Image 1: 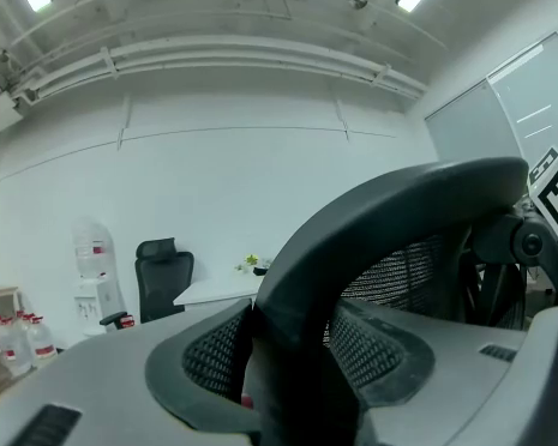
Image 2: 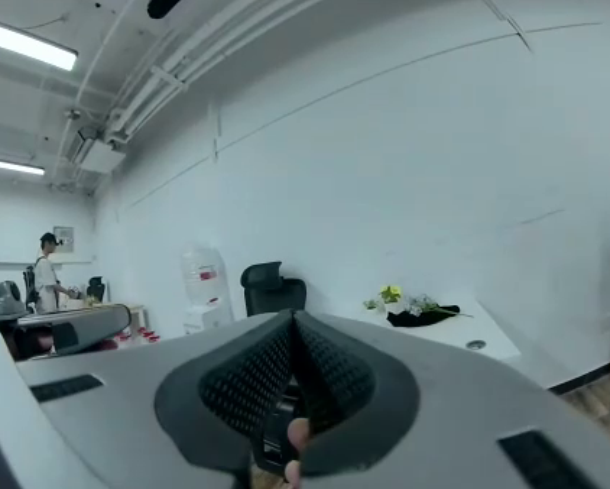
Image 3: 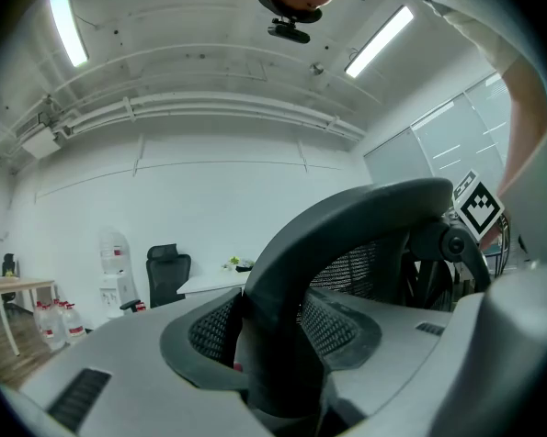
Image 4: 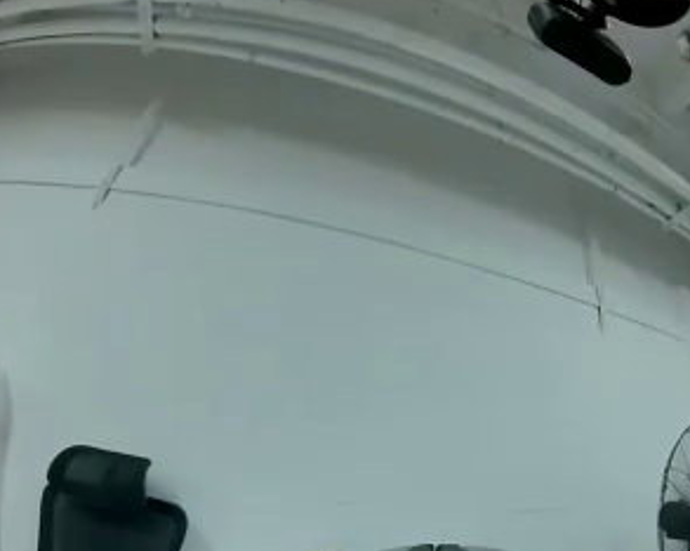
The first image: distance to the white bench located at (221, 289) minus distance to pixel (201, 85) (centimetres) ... -64
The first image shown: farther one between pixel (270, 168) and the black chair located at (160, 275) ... pixel (270, 168)
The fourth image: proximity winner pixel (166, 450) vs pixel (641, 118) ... pixel (166, 450)
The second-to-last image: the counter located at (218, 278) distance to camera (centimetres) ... 120
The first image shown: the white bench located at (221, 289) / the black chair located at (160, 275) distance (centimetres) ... 64
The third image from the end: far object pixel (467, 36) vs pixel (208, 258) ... pixel (208, 258)
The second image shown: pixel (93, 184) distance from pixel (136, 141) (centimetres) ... 217
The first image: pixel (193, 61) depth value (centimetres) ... 136
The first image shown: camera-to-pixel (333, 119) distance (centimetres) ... 208
